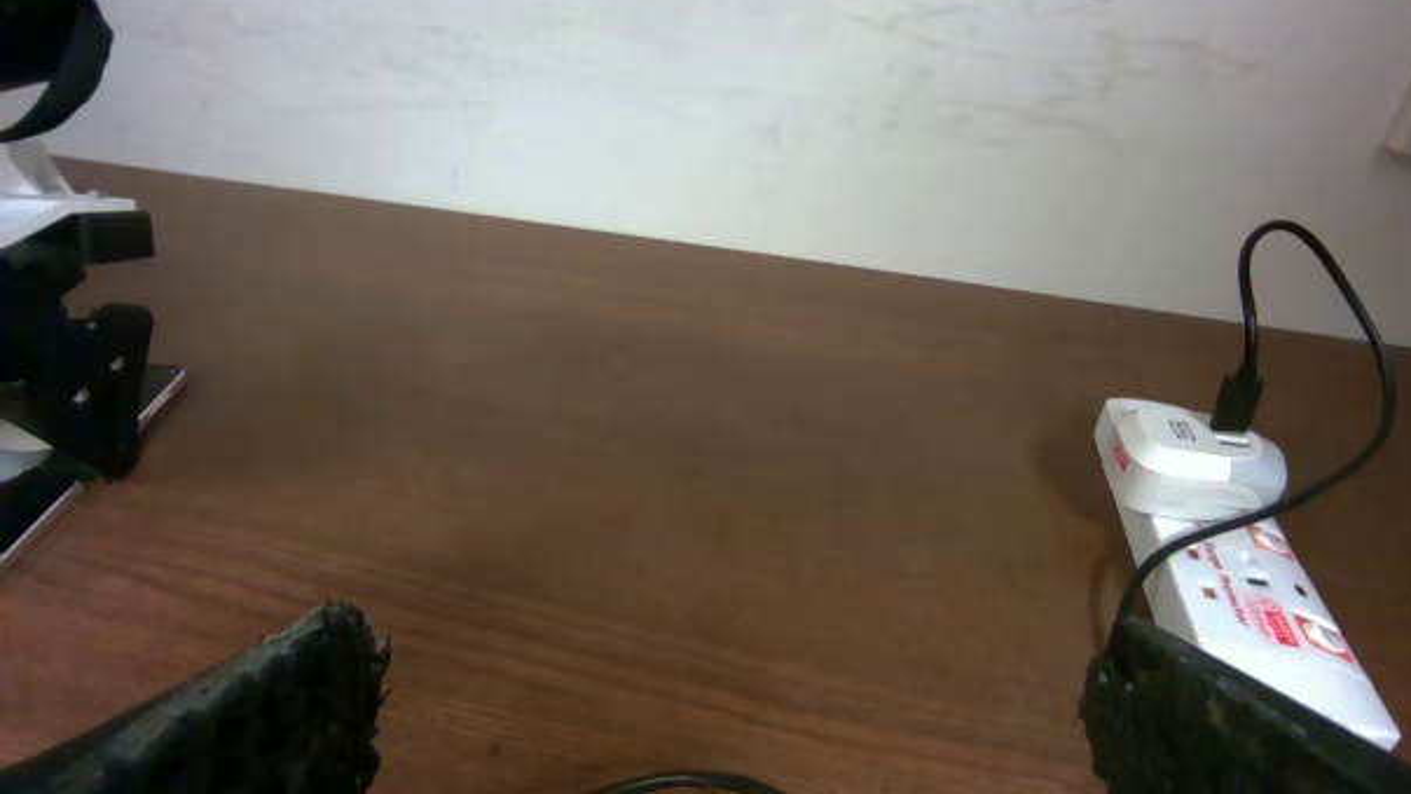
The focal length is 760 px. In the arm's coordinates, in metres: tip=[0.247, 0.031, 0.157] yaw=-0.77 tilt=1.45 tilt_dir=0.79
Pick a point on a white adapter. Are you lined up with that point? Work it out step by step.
White adapter: pixel (1229, 593)
Going straight down, the gripper lands: below the picture
Offset right in the picture ≈ 0.206 m
Offset up in the picture ≈ 0.151 m
Picture right, in the arm's axes = (cos(yaw), sin(yaw)) = (cos(-0.77), sin(-0.77)) = (0.718, -0.696)
Picture up, in the arm's axes = (-sin(yaw), cos(yaw)) = (0.696, 0.718)
Move = offset right · picture right + offset up · picture up = 0.206 · (0.718, -0.696) + 0.151 · (0.696, 0.718) = (0.253, -0.035) m
Target = tip + move = (0.247, 0.031) + (0.253, -0.035) = (0.500, -0.004) m
Length of the move = √(0.253² + (-0.035)²) = 0.255 m
Lined up (within 0.02 m)? 0.255 ≥ 0.02, so no
